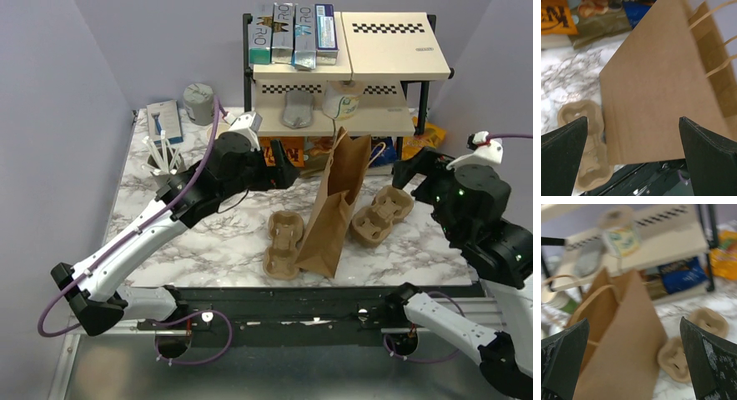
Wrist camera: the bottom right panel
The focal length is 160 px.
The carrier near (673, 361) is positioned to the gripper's right.
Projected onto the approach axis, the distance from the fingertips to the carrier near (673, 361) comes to 9 cm.
